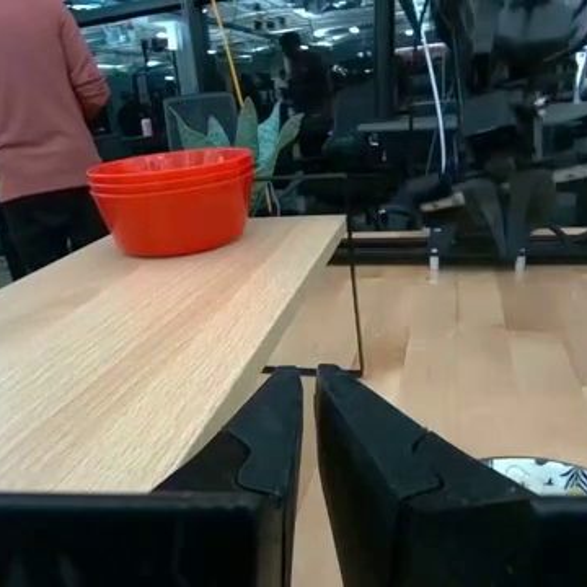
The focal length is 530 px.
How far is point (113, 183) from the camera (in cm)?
36.0
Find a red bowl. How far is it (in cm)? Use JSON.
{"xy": [175, 222], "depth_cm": 35.4}
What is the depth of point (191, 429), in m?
0.177
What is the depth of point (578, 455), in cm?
35.0
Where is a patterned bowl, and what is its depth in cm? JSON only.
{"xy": [555, 478], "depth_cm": 27.1}
